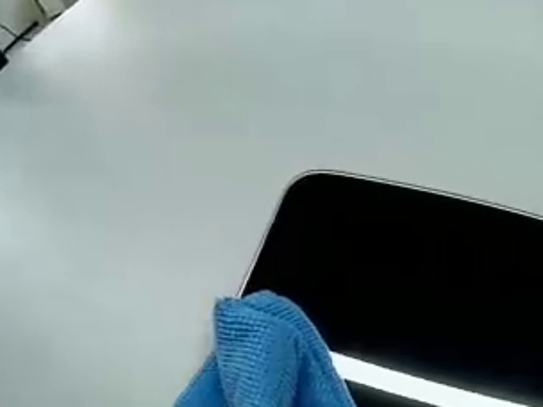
Input: Order the surface at <518, 68> and the white table at <183, 74> by distance to the camera: which is closest?
Output: the surface at <518, 68>
Input: Please report the distance between the lens and the blue cleaning cloth at <263, 361>. A rough figure will do.
Output: about 98 millimeters
Input: What's the camera depth reading for the surface at <84, 170>? A rough figure will do.
Output: about 248 millimeters
